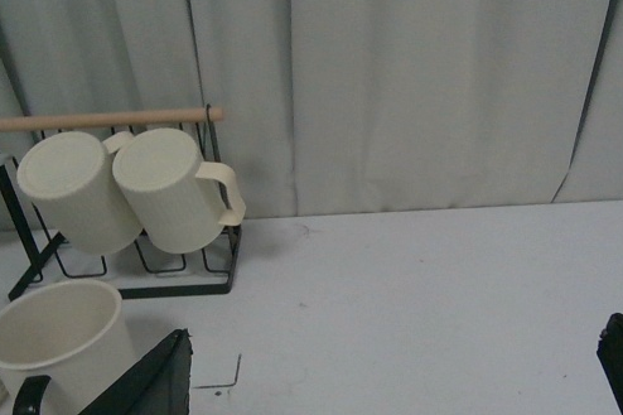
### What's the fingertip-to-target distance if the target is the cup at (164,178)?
14.1 inches

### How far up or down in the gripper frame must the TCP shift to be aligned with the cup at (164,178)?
down 4.4 inches

